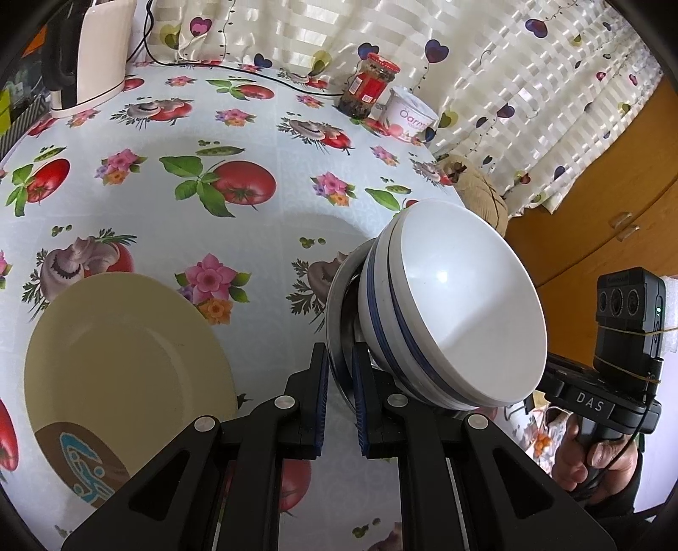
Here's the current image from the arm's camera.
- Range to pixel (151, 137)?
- Roughly 0.206 metres.
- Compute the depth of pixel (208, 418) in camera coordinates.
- Roughly 0.067 metres.
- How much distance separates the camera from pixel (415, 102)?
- Roughly 0.425 metres.
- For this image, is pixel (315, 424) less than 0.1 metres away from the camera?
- Yes.
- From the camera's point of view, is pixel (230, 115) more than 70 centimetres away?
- No.
